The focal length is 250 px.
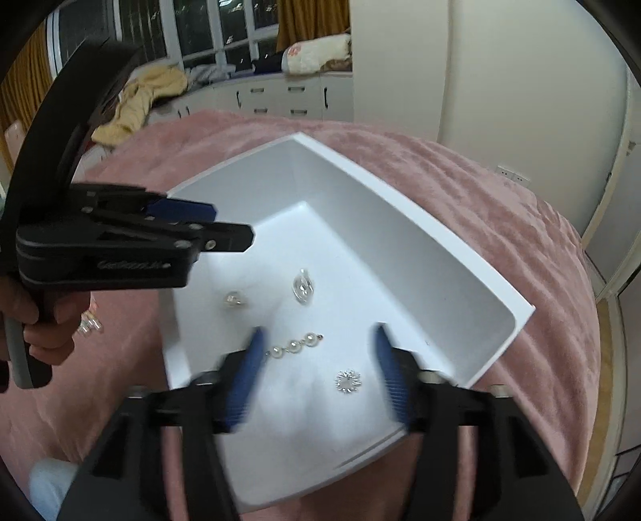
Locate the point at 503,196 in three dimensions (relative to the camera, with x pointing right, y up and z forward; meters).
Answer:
(0.277, 0.104, 0.286)

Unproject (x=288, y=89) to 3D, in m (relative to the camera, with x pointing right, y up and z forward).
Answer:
(-0.206, 1.151, 1.295)

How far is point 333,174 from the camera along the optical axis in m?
0.211

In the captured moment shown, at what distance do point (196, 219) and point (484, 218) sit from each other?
315 millimetres

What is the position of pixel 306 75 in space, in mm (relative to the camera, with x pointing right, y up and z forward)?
(-79, 1149, 1156)

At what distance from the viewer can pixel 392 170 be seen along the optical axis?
33.2 centimetres

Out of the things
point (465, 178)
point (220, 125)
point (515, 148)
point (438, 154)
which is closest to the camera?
point (465, 178)

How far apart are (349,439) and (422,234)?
156mm

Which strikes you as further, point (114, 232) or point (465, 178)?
point (465, 178)

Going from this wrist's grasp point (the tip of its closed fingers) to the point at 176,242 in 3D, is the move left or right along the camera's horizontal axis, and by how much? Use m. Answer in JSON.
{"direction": "left", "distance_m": 0.061}

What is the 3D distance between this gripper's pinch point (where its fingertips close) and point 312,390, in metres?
0.082

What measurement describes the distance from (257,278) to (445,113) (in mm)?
1011

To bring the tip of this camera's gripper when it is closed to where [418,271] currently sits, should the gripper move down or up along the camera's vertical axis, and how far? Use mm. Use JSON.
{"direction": "up", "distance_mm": 33}

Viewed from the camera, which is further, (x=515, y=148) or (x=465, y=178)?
(x=515, y=148)

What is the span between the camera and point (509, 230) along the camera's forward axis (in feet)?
0.772

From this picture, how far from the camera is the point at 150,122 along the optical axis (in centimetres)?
123.3

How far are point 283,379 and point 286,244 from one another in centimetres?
15.4

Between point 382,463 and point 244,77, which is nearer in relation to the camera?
point 382,463

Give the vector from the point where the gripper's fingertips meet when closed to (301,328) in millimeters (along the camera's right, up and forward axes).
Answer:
(-17, -20, 87)

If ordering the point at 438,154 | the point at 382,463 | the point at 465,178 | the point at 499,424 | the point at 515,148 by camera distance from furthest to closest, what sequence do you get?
the point at 515,148, the point at 438,154, the point at 465,178, the point at 382,463, the point at 499,424

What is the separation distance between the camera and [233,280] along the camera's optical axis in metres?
0.261

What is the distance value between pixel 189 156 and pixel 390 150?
429mm

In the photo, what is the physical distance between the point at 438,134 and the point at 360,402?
1.003 meters

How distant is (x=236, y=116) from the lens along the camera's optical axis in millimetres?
637

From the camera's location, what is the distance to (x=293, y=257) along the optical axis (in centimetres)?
27.2

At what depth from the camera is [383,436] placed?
0.479ft

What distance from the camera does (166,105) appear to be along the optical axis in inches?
50.47
